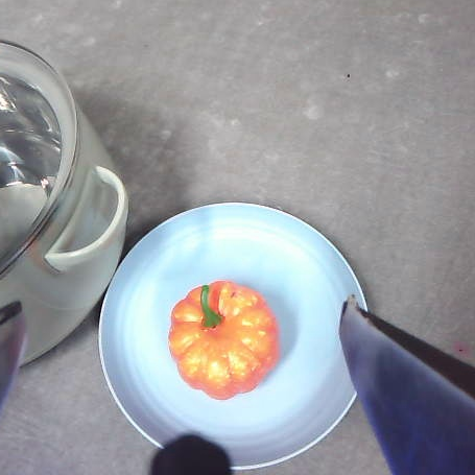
Query: what's the camera-frame offset from the steamer @ (76, 257) to the plate @ (280, 245) (left/right, up/down, forward/back)?
[a] left 145 mm / up 2 mm / forward 102 mm [b] right 145 mm / up 2 mm / forward 102 mm
Result: [b] right 145 mm / up 2 mm / forward 102 mm
Query: To be placed on the plate @ (280, 245), does the pumpkin have to go down or up in the frame?
[a] down [b] up
Result: [b] up
Query: Based on the image, should the gripper go right or left to line up with the pumpkin?
[a] left [b] right
Result: [b] right
